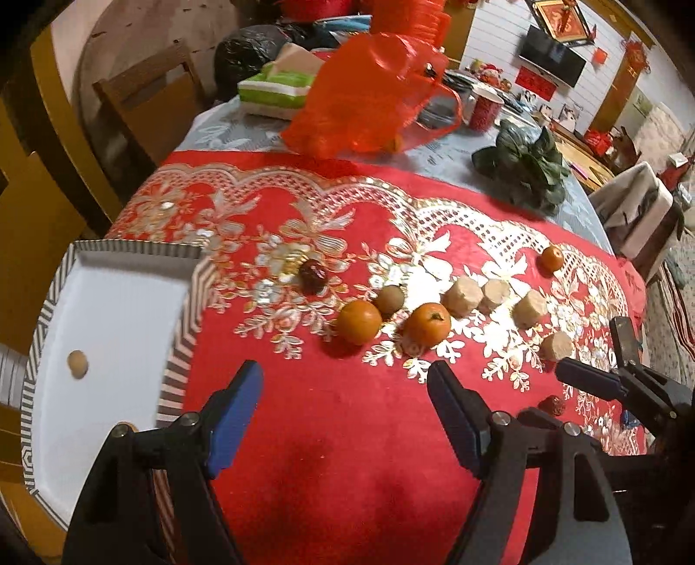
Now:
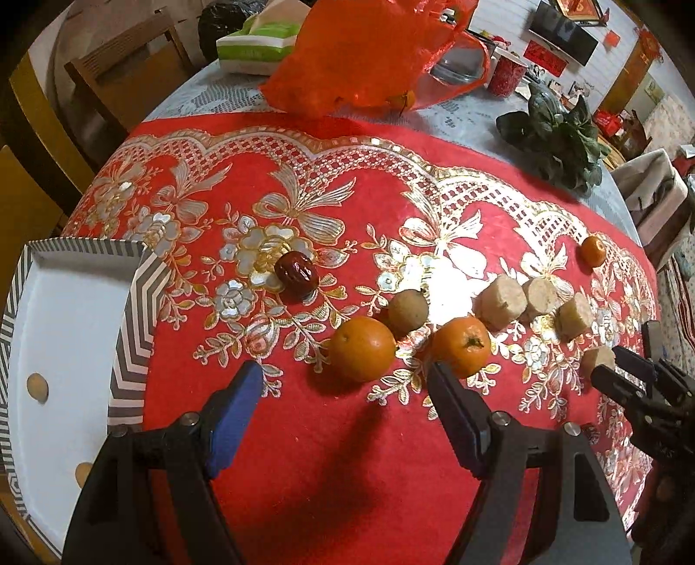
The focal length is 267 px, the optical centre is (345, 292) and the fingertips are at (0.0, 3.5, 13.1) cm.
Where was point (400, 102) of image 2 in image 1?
[389, 147]
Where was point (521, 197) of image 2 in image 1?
[486, 218]
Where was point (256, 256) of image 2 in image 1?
[282, 263]
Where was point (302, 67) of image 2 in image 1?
[313, 119]
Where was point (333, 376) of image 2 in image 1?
[338, 343]
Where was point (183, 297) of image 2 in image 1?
[226, 290]
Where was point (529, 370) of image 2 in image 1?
[490, 347]
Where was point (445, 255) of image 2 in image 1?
[419, 264]
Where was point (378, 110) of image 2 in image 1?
[372, 154]
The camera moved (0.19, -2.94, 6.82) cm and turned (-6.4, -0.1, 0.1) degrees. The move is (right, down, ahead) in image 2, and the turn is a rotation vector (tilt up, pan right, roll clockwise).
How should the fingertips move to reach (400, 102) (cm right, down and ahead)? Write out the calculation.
Same point in image 1: (389, 147)
Lens distortion: too large to triangulate
Depth by eye ≈ 22.7 cm
Right of the camera ≈ 5.8 cm
Down from the camera ≈ -20.1 cm
From the fingertips = (right, down, depth) - fingertips = (5.8, -20.1, 22.7) - (0.0, 3.5, 13.1) = (5.8, -23.6, 9.6) cm
Between the fingers? no
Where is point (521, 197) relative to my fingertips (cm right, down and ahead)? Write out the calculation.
Same point in image 1: (486, 218)
Lens distortion: too large to triangulate
Depth by eye ≈ 21.4 cm
Right of the camera ≈ 17.7 cm
Down from the camera ≈ -9.6 cm
From the fingertips = (right, down, depth) - fingertips = (17.7, -9.6, 21.4) - (0.0, 3.5, 13.1) = (17.7, -13.1, 8.3) cm
Between the fingers? no
